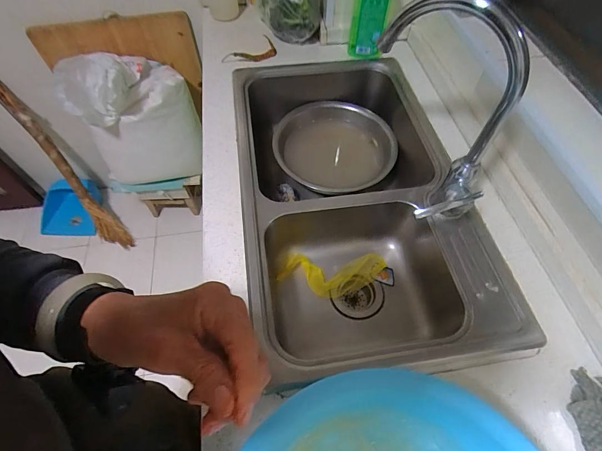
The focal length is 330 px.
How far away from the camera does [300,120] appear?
0.94 m

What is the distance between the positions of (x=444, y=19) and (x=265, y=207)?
68.1cm

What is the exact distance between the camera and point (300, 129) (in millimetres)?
964

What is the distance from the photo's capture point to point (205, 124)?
2.536 feet

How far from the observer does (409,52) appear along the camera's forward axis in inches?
38.49

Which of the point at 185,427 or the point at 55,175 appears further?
the point at 55,175

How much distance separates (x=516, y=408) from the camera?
451 millimetres

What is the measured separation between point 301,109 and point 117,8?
2.061ft

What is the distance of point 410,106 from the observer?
2.747 ft

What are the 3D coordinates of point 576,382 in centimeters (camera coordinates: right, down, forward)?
(39.0, 22.3, 46.6)

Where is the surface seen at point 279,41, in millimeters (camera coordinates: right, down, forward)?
(-63, -530, 948)

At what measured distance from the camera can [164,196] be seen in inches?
54.86

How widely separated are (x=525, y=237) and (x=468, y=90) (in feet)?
1.18

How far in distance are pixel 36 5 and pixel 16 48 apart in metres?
0.15

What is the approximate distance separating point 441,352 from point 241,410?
1.278 ft

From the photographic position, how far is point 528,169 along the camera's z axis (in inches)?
22.99

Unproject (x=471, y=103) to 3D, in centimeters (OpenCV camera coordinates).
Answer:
(37.8, -27.0, 72.9)

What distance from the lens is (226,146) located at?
27.96 inches

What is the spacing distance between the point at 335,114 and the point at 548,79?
0.49 meters

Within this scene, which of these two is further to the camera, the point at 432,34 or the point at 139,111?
the point at 139,111

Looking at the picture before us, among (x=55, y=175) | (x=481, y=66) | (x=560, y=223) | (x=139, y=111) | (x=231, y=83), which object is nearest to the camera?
(x=560, y=223)

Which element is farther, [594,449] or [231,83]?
[231,83]

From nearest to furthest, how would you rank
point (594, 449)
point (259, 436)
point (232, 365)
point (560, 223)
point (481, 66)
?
point (232, 365) < point (259, 436) < point (594, 449) < point (560, 223) < point (481, 66)
